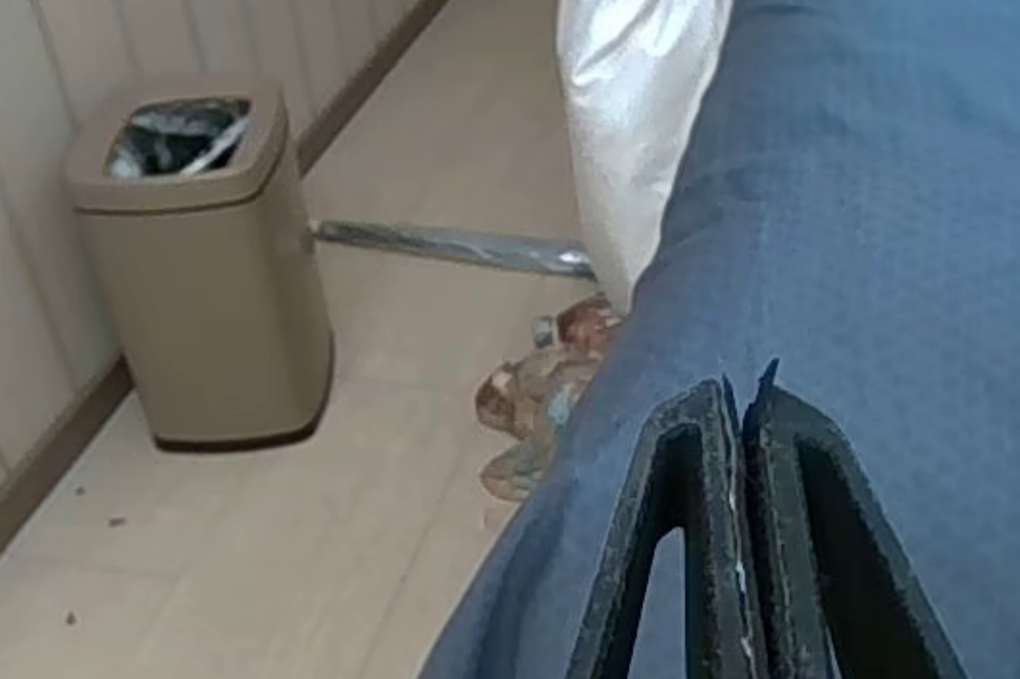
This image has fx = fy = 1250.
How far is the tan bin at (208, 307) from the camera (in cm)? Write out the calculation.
Physical size ≈ 30.7 cm
Edges: (164, 84), (237, 448)
Size in pixels = √((237 - 164)² + (448 - 84)²) = 371 px
Distance = focal length · physical size / size in pixels = 1250 · 30.7 / 371 = 103.4 cm
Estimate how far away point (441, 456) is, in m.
1.036
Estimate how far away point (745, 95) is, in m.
0.473
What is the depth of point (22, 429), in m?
0.981
